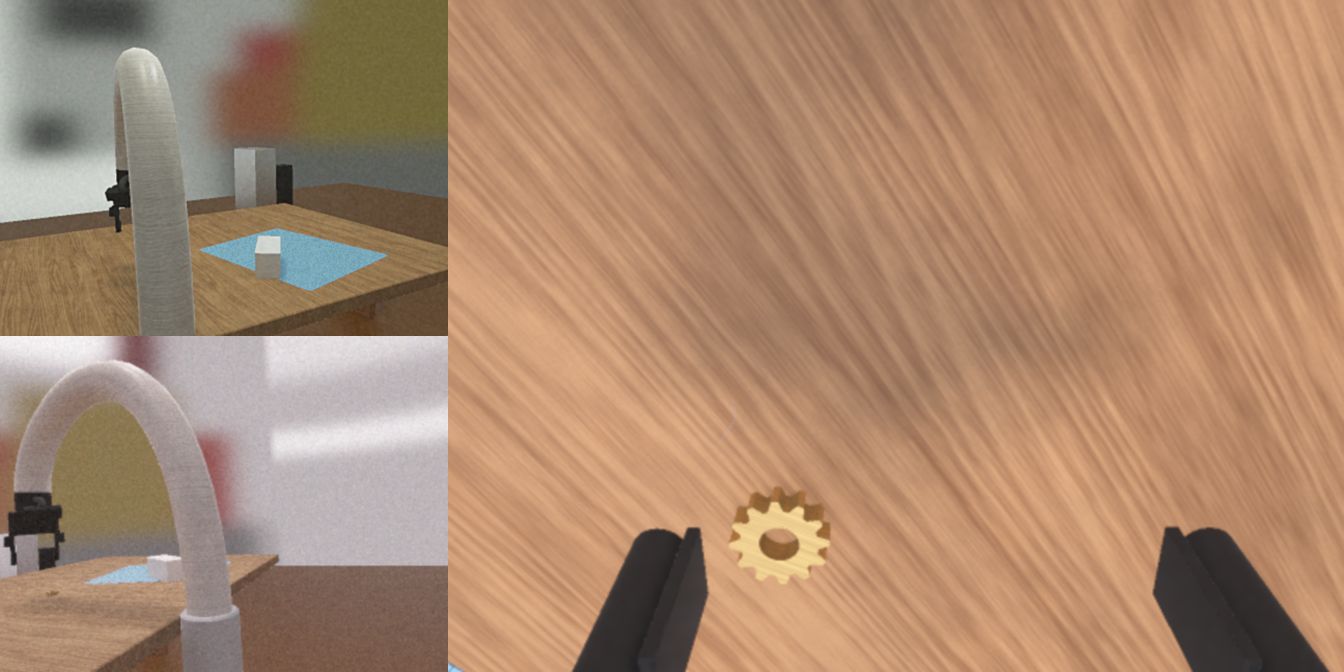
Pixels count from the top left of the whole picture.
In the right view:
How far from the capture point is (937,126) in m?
0.171

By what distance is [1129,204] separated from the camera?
0.180m

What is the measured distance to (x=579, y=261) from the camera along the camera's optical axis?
0.180m

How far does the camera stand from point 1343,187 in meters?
0.180

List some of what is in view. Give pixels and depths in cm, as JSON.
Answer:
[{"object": "gear", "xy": [772, 551], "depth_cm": 21.0}]

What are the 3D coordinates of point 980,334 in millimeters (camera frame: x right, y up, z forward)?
(22, 0, 191)

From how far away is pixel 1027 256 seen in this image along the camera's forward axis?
18.4 cm

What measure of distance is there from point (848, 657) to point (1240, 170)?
0.597 ft

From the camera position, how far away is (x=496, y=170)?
0.561 feet

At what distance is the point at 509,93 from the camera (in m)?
0.165

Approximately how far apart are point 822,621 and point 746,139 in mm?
148

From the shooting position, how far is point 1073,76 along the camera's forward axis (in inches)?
6.63

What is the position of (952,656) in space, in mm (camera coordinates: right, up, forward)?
(18, -104, 233)
